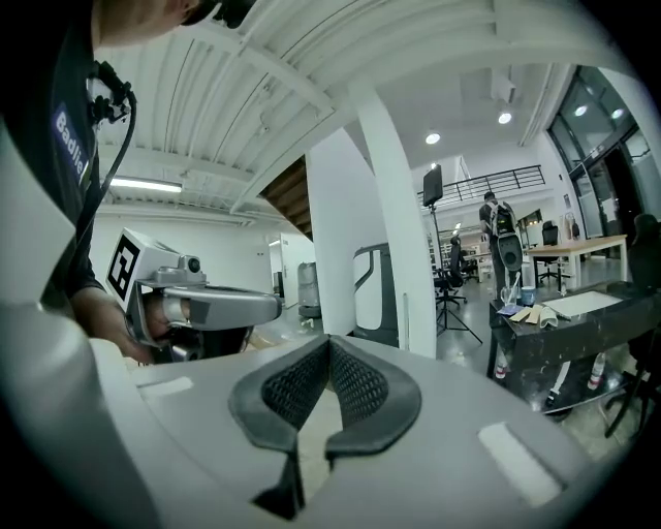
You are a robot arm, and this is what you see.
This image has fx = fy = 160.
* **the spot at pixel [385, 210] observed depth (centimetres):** 91
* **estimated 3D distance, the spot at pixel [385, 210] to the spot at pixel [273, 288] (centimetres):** 388
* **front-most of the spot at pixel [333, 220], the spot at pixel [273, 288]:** spot at pixel [333, 220]
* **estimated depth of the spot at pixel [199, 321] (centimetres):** 11
